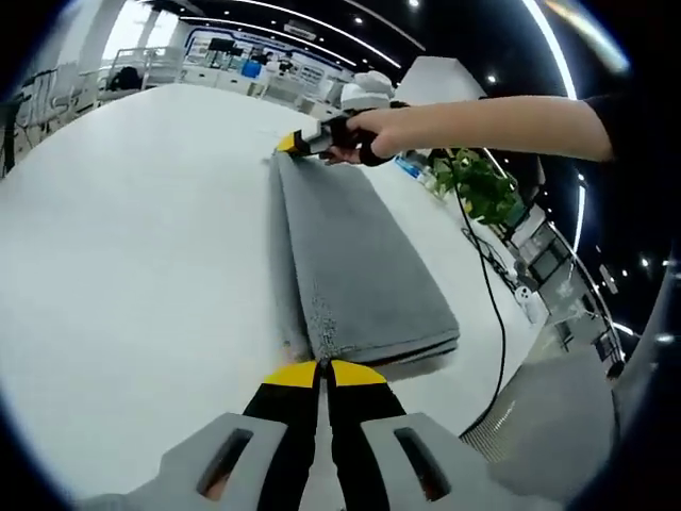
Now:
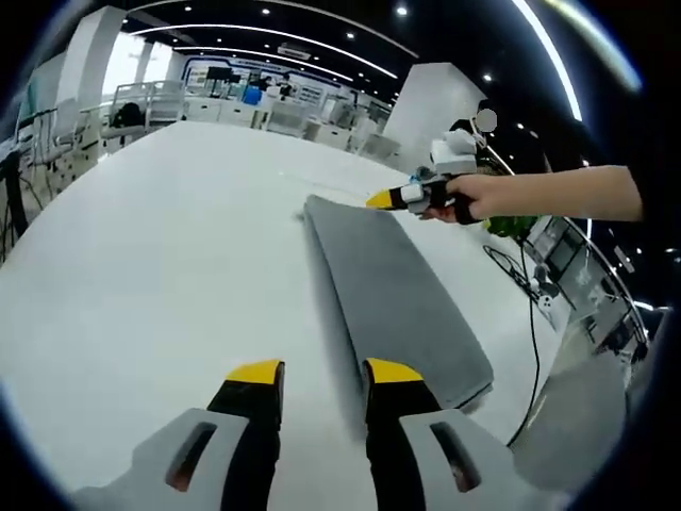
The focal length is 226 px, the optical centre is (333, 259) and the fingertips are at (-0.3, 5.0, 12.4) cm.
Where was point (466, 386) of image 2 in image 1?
[427, 333]
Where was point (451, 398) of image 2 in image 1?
[411, 339]
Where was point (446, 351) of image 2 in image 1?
[408, 303]
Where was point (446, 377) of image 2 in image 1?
[406, 323]
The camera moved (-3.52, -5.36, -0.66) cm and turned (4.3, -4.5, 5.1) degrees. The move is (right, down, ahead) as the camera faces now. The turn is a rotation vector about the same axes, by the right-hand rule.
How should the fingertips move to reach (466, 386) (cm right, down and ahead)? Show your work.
Same point in image 1: (427, 333)
Lens distortion: too large to triangulate
Depth ≈ 16.4 cm
Right of the camera ≈ 12.9 cm
Down from the camera ≈ 12.4 cm
From the fingertips = (right, down, depth) − fingertips = (12.9, 12.4, 16.4) − (-0.3, 5.0, 12.4) = (13.2, 7.4, 4.0) cm
Between the fingers? no
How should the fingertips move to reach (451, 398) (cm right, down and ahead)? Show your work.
Same point in image 1: (411, 339)
Lens distortion: too large to triangulate
Depth ≈ 15.1 cm
Right of the camera ≈ 10.5 cm
Down from the camera ≈ 12.3 cm
From the fingertips = (right, down, depth) − fingertips = (10.5, 12.3, 15.1) − (-0.3, 5.0, 12.4) = (10.8, 7.3, 2.7) cm
Between the fingers? no
